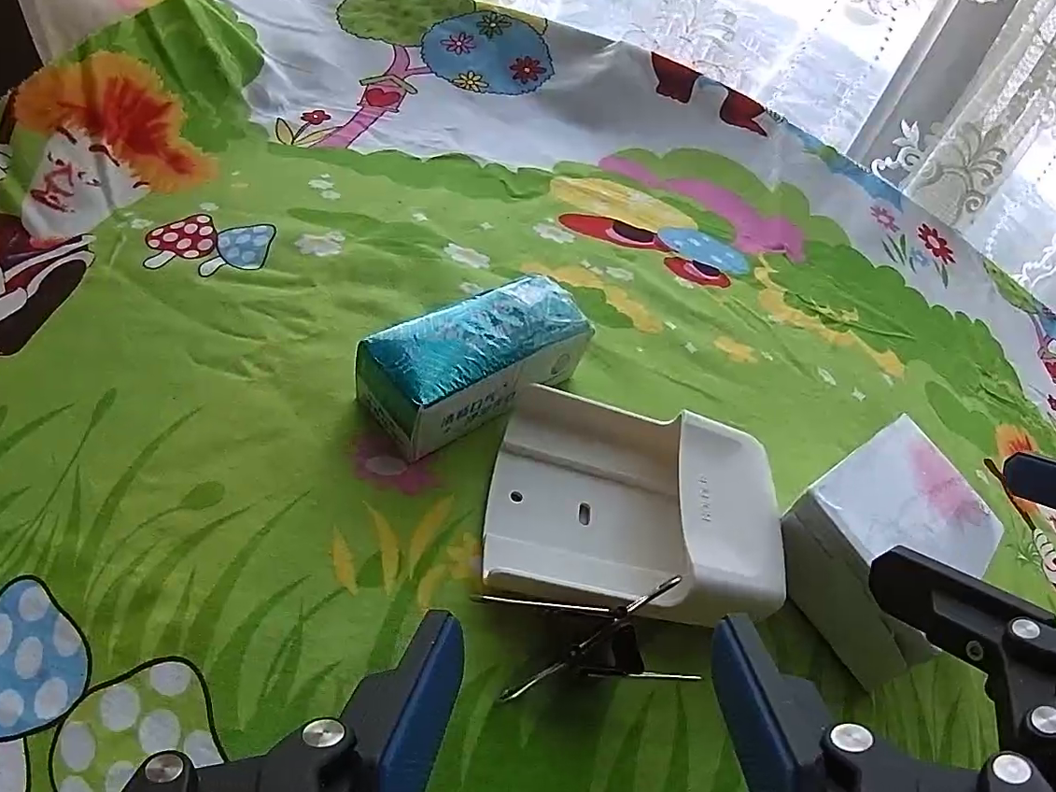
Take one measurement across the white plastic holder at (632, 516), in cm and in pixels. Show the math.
Physical span ~ 8.5 cm
Edge pixels: (488, 486), (781, 528)
Span in the image = sqrt((781 - 488)**2 + (528 - 486)**2) = 296 px
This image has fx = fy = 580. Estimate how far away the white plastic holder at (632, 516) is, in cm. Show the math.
Distance = focal length * physical span / span in the image = 580 * 8.5 / 296 = 16.7 cm
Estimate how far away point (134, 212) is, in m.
0.186
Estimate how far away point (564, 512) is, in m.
0.165
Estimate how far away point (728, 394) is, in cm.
22.9
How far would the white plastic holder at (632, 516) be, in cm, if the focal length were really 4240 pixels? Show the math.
Distance = focal length * physical span / span in the image = 4240 * 8.5 / 296 = 121.8 cm
